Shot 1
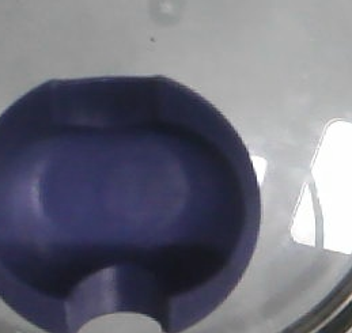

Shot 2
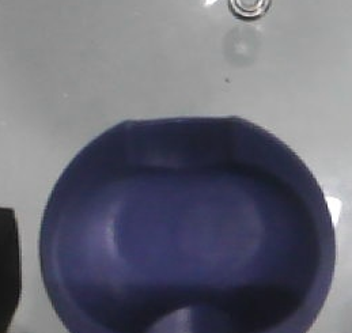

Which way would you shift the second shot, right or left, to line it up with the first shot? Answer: Left
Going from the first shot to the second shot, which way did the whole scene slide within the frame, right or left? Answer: Right
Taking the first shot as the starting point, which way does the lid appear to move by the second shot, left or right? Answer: Right
